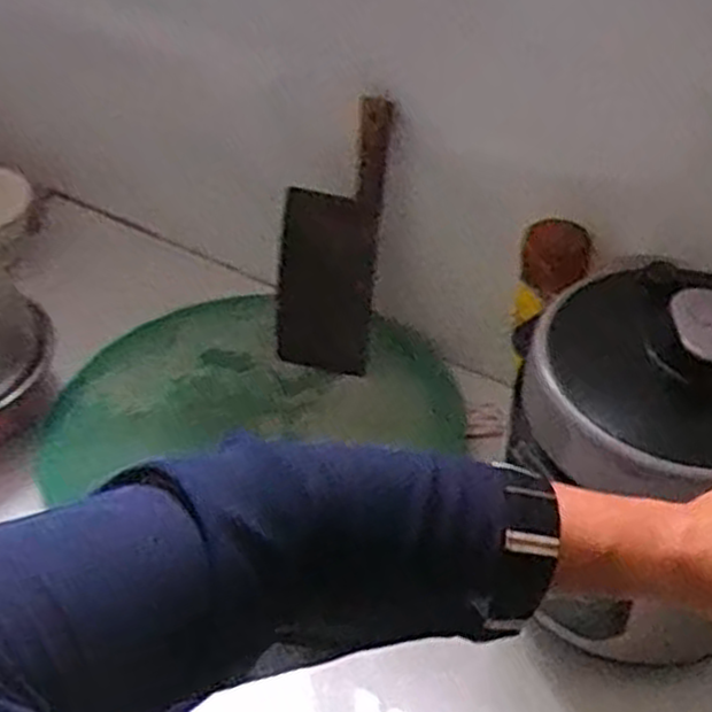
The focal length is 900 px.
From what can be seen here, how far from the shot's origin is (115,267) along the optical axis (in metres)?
1.420

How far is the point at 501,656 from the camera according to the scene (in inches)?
30.16

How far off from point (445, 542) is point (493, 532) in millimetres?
23

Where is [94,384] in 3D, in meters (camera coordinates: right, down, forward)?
(-0.297, 0.036, 1.094)

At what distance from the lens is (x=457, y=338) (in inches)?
42.63

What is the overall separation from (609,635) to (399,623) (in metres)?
0.380

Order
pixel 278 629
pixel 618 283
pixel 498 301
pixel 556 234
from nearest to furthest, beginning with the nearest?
pixel 278 629, pixel 618 283, pixel 556 234, pixel 498 301

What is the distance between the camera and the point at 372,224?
40.67 inches

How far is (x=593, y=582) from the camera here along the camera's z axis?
416 mm

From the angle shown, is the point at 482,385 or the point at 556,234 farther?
the point at 482,385

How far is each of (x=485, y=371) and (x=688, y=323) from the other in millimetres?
433

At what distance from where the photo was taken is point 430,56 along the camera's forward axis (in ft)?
3.457

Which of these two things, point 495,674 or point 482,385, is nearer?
point 495,674

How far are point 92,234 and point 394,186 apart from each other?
559 mm

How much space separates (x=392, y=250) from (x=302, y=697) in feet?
1.675

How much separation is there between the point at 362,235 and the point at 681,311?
0.453 meters

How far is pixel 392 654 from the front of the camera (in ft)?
2.538

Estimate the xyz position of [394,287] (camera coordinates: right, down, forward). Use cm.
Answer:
(4.9, -7.9, 107.0)

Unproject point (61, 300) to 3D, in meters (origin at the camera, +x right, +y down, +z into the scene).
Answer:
(-0.434, -0.079, 1.435)

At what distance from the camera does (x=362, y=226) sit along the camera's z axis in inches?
40.62

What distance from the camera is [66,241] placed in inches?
54.35

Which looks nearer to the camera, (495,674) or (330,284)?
(495,674)

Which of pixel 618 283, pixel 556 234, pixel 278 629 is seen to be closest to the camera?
pixel 278 629
